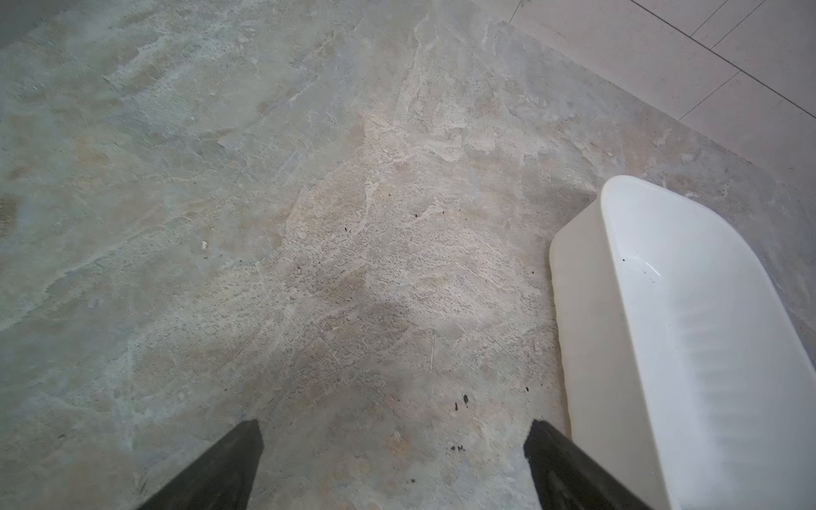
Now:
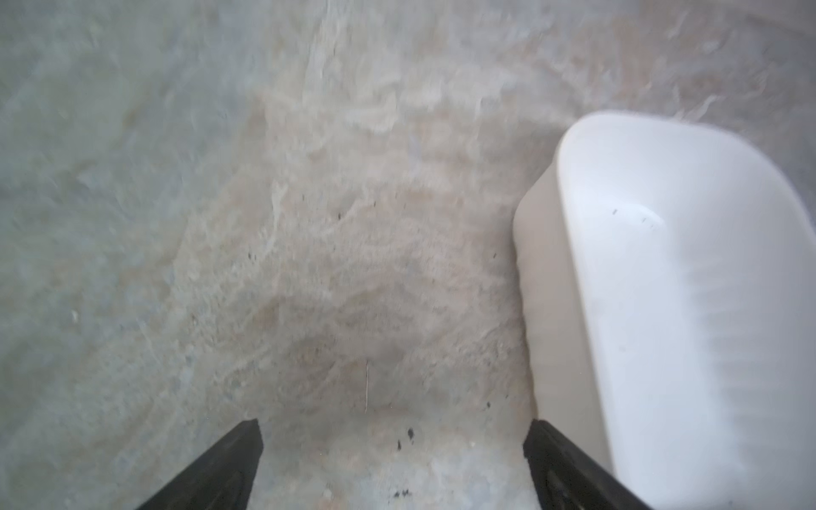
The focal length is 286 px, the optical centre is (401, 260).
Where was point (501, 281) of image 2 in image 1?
[538, 292]
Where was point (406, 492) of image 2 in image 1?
[460, 448]
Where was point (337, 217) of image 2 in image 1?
[414, 215]
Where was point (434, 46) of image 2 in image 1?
[490, 110]
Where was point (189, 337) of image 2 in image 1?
[294, 282]
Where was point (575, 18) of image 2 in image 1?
[591, 114]
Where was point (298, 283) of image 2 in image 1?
[382, 259]
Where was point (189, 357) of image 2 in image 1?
[292, 297]
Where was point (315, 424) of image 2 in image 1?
[389, 375]
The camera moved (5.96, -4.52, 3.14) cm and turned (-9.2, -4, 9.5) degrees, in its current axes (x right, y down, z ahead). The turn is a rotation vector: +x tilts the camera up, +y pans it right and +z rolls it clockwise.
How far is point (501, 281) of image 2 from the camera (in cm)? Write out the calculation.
In image 1: (538, 292)
Lens distortion: small
Without the rotation = (538, 292) rotated by (9.2, 4, -9.5) degrees = (563, 221)
Shift in x = 563 - 501 = 62 px
Pixels from centre = 563 - 401 = 162 px
Depth = (focal length * move right - pixels from centre * move ahead) / shift = (286 * 5.96 - 162 * 3.14) / 62 = (1704.56 - 508.68) / 62 = 1195.88 / 62 = 19.3 cm
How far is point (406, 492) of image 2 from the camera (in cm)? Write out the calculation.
In image 1: (460, 448)
Lens distortion: small, but non-square pixels can throw off triangulation
Estimated depth ≈ 15.0 cm
